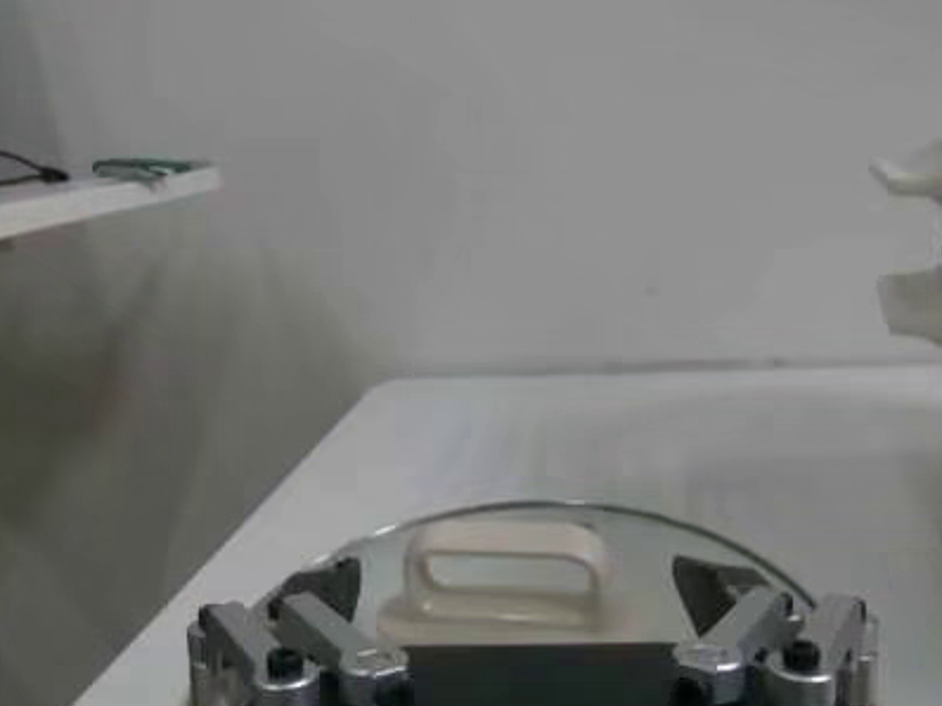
Check whether the width of the handle seen at 479,541 is under 2.1 cm.
Options: No | Yes
Answer: No
